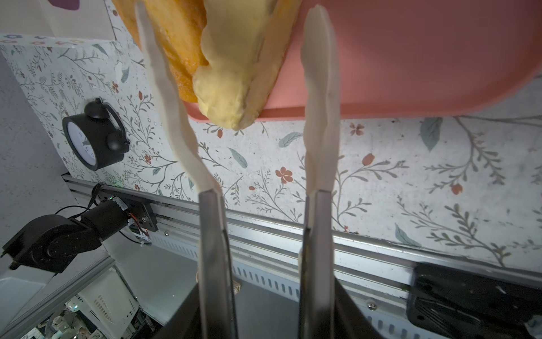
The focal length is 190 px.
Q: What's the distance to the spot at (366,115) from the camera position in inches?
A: The depth is 5.2 inches.
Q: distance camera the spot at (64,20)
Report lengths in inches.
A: Depth: 7.4 inches.
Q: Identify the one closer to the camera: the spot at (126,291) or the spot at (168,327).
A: It looks like the spot at (168,327) is nearer.
